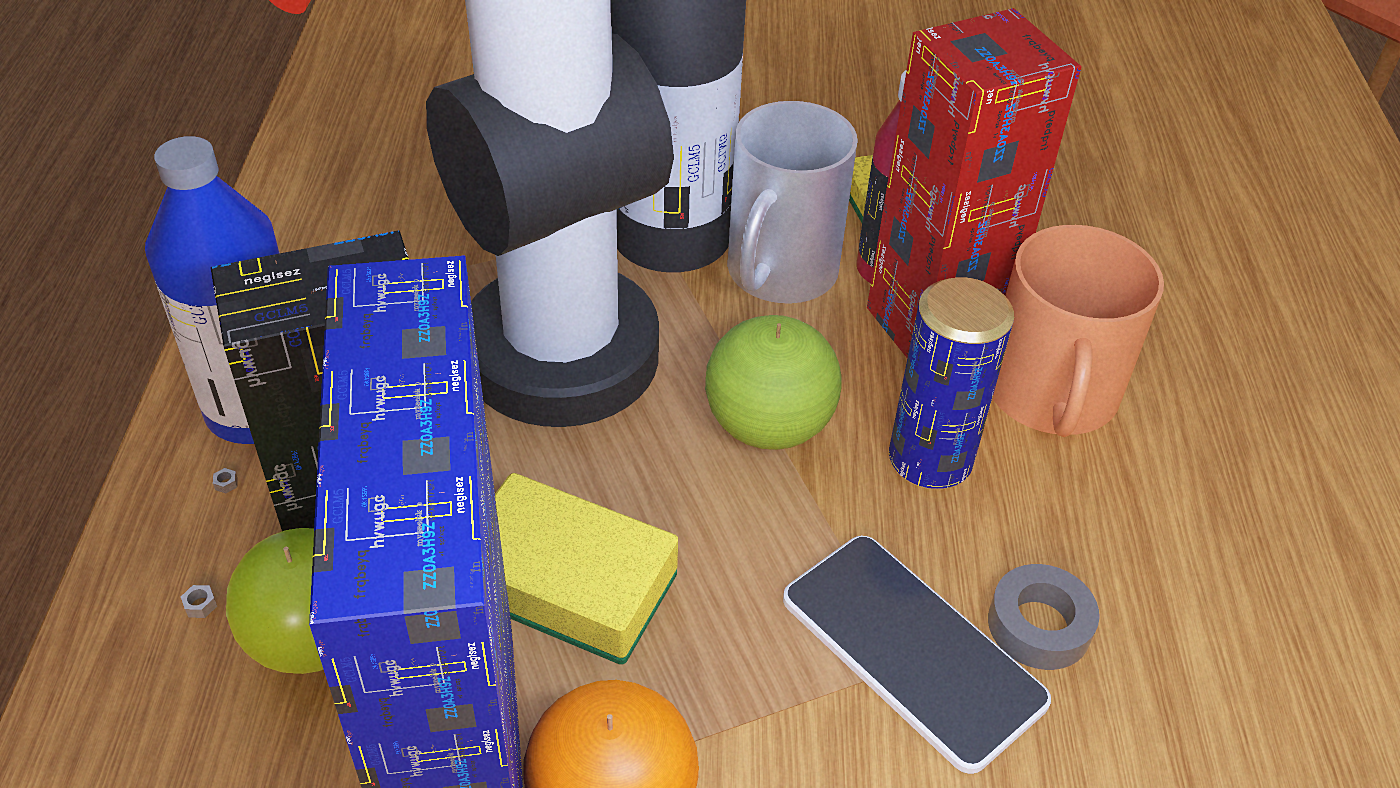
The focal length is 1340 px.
Report the depth value at the nut near (223, 476). Report lengths in cm. 81.0 cm
30 cm — is the sponge near (581, 567) closer than that to the camera? no
If you measured from the camera, would the surface at (608, 222) or the surface at (1051, 218) be closer? the surface at (608, 222)
How far is the can near (949, 381) from where the picture was taken? Report lengths in cm. 75.2 cm
I need to know: is the surface at (417, 130) over 50 cm from the camera? yes
Which of the surface at (1239, 318) or the surface at (222, 518) is the shorter distance from the camera? the surface at (222, 518)
